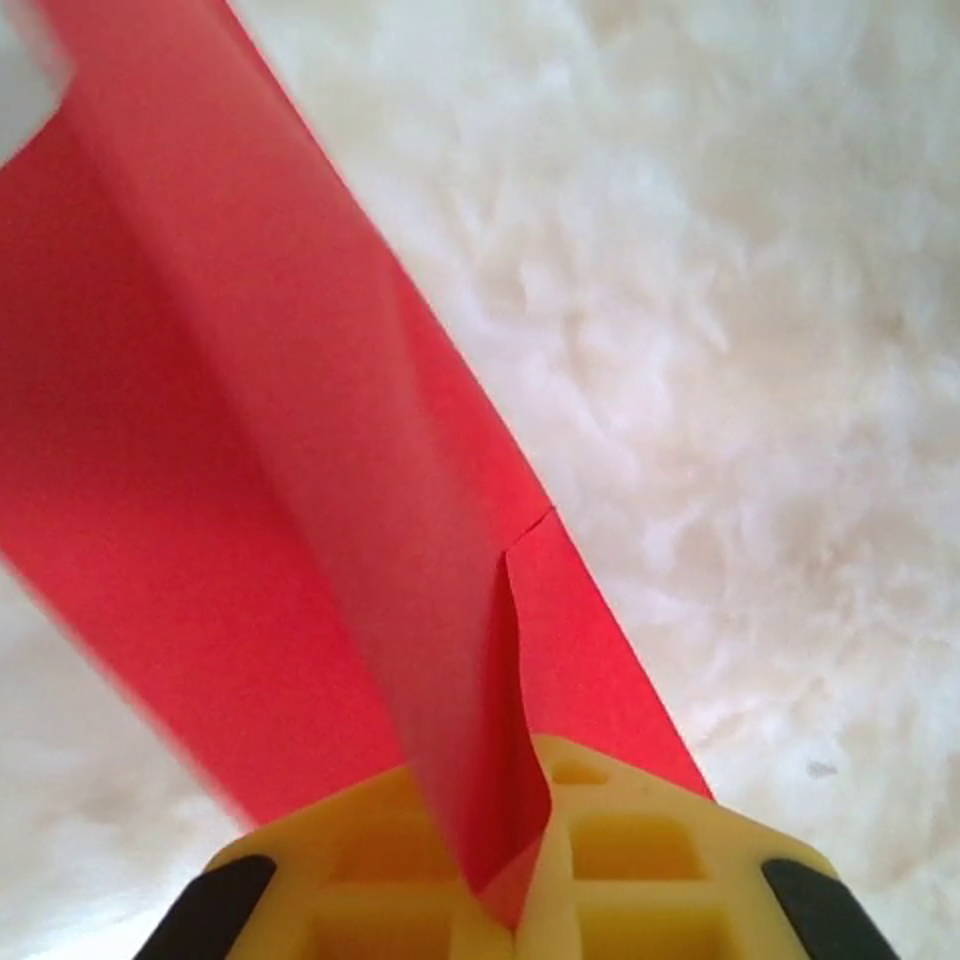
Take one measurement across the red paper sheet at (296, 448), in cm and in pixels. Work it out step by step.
True size ≈ 10.1 cm
Endpoints: (55, 611), (450, 345)
Size in pixels = sqrt((450 - 55)^2 + (611 - 345)^2) = 476 px
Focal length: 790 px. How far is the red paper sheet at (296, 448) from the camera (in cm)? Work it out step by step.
Distance from the camera = focal length * true size / size in pixels = 790 * 10.1 / 476 = 16.8 cm
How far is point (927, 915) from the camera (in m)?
0.292
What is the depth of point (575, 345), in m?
0.207
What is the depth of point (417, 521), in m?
0.187
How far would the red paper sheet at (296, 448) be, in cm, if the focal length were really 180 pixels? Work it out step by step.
Distance from the camera = focal length * true size / size in pixels = 180 * 10.1 / 476 = 3.8 cm
